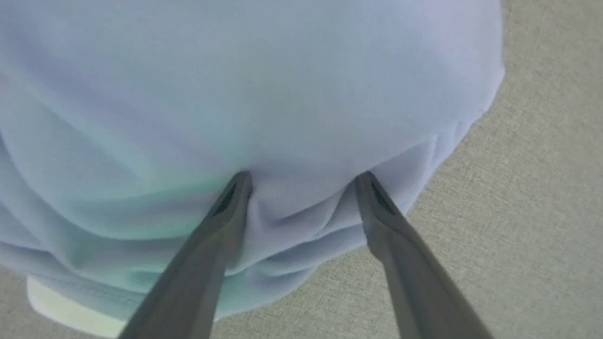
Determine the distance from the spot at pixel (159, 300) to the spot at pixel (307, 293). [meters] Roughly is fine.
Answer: 0.09 meters
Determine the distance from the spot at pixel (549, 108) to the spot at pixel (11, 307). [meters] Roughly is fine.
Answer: 0.29 meters
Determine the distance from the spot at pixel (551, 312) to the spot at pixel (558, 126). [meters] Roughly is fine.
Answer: 0.11 meters
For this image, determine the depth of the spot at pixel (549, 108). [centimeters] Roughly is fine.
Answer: 13 centimeters
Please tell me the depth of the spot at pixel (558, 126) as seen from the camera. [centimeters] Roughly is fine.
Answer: 14 centimeters
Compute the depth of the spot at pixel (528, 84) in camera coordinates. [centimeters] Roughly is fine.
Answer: 13 centimeters
